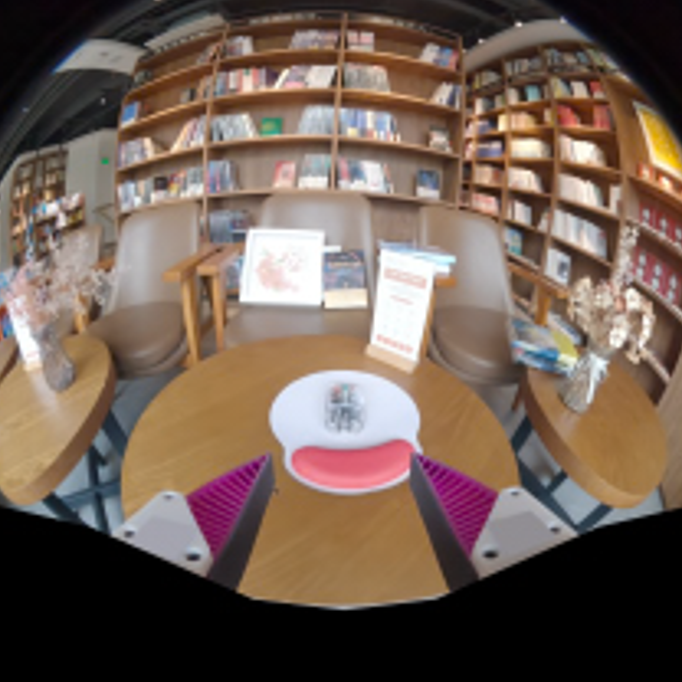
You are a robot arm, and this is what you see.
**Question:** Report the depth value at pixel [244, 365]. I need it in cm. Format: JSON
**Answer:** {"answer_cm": 54.0}

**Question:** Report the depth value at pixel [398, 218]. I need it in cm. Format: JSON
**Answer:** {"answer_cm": 212.4}

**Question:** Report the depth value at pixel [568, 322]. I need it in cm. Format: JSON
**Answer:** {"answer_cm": 187.7}

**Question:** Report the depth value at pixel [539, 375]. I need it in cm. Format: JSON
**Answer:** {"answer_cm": 56.5}

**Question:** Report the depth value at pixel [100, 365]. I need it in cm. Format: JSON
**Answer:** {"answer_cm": 48.0}

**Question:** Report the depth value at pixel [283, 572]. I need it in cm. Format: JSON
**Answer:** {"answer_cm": 22.4}

